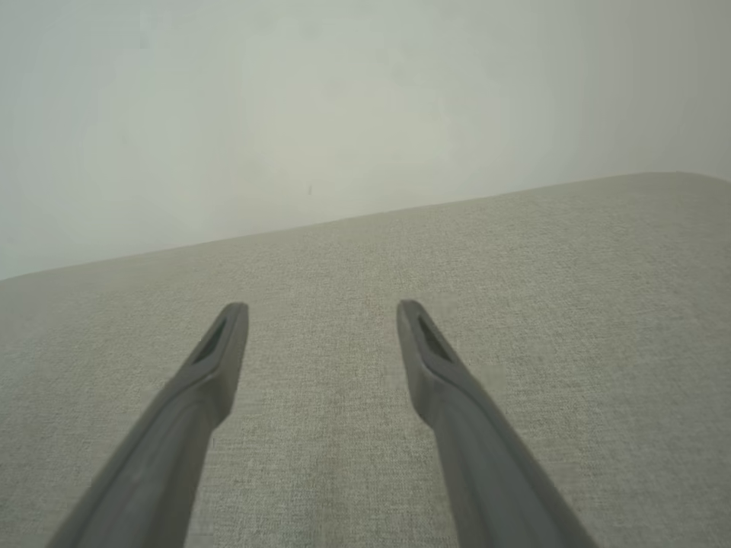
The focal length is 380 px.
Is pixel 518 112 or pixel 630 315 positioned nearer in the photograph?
pixel 630 315

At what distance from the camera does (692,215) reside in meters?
0.328

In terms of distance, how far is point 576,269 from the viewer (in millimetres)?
277

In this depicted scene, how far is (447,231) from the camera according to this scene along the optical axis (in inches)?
14.24

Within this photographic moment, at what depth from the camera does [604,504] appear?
5.78 inches

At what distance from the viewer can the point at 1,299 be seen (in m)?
0.419

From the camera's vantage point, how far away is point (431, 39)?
509 millimetres

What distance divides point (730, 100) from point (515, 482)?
28.04 inches

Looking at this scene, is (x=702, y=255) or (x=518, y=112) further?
(x=518, y=112)

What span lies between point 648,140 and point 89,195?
87.7 cm

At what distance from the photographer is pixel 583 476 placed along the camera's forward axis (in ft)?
0.514

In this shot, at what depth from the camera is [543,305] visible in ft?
0.814

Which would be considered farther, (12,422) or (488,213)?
(488,213)

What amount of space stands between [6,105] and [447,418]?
31.92 inches

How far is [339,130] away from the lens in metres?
0.562

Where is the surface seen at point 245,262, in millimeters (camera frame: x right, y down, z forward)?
(-124, -12, 380)

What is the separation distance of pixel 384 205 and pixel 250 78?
0.872ft

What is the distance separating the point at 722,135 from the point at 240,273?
67.6 centimetres

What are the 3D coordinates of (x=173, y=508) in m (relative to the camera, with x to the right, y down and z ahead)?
(-0.033, 0.040, 0.058)

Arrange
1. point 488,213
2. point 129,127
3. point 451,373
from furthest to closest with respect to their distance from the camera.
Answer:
point 129,127 → point 488,213 → point 451,373

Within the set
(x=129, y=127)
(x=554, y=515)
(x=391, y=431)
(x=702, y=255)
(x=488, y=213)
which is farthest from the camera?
(x=129, y=127)

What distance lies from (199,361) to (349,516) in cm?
11.8

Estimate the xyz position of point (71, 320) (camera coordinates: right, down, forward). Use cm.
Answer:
(-28.1, 4.3, 33.0)
